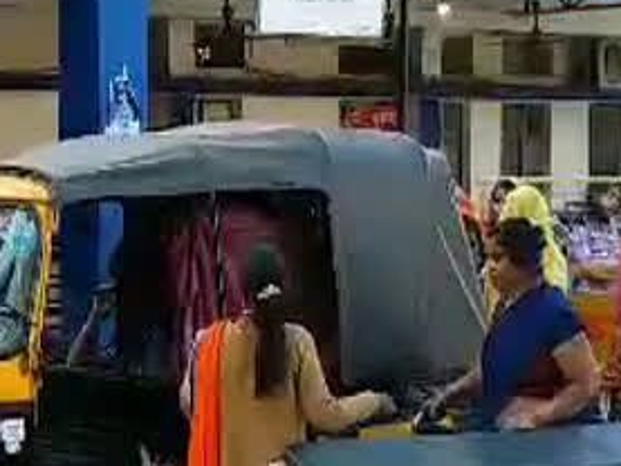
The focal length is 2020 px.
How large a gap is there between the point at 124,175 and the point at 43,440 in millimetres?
999

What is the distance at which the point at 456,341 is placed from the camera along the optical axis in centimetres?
794

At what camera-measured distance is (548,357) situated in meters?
7.15

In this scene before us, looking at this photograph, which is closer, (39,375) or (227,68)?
(39,375)

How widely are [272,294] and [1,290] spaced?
99 cm

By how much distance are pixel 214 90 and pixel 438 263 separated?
1068 centimetres

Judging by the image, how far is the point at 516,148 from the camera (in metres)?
21.7

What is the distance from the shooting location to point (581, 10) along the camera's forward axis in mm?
18944

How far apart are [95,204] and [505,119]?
14.6 metres

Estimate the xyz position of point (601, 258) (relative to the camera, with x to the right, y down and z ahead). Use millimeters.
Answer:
(2072, 188, 14687)

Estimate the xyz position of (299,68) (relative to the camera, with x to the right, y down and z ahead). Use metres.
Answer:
(-0.11, -1.57, 19.36)

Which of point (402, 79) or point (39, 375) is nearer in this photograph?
point (39, 375)

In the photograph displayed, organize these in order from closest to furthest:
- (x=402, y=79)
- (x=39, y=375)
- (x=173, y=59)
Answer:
(x=39, y=375) → (x=402, y=79) → (x=173, y=59)

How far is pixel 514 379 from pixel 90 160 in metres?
1.68

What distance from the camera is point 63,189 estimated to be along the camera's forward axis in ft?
22.4

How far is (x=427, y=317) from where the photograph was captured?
25.6 feet

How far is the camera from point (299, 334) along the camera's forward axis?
663cm

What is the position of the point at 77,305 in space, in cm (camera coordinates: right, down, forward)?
(-93, 29, 802)

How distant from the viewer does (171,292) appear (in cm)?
785

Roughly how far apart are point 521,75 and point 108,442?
48.2 feet

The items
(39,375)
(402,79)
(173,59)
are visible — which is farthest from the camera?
(173,59)

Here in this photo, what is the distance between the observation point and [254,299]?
21.2 feet

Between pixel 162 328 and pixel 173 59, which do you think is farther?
pixel 173 59
